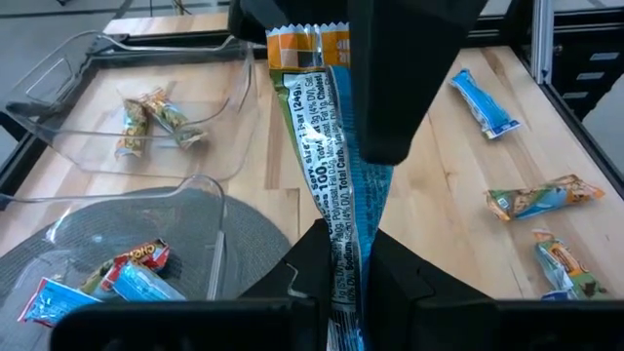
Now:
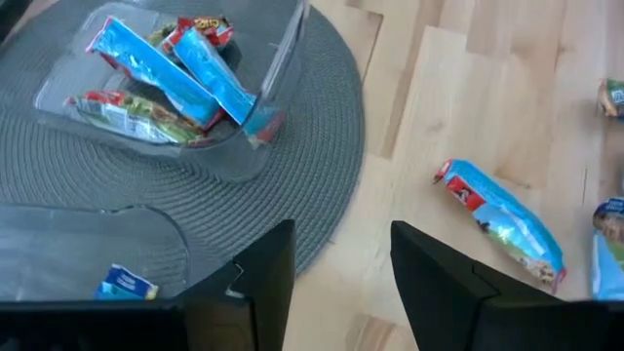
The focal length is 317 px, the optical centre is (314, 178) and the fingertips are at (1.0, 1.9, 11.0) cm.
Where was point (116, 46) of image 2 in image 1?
[51, 308]
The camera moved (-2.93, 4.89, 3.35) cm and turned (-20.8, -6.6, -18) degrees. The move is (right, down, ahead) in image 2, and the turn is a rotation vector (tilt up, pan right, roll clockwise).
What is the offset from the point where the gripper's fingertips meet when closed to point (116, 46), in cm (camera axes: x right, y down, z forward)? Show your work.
Match in image 1: (51, 308)
Lens distortion: small
Without the rotation = (51, 308) rotated by (20.8, 6.6, 18) degrees = (107, 112)
Disparity in y = 112 - 46 = 66 px
Pixels from centre = 112 - 178 = -66 px
Depth = (focal length · move down - pixels from centre · move ahead) / disparity = (317 · 4.89 - (-66) · 3.35) / 66 = (1550.13 - (-221.1)) / 66 = 1771.23 / 66 = 26.8 cm
Right of the camera ≈ -17.0 cm
Down from the camera ≈ -11.3 cm
Offset = (right, down, depth) - fingertips = (-17.0, -11.3, 26.8) - (1.0, 1.9, 11.0) = (-18.0, -13.2, 15.8) cm
Would the fingertips close on that exact spot? no
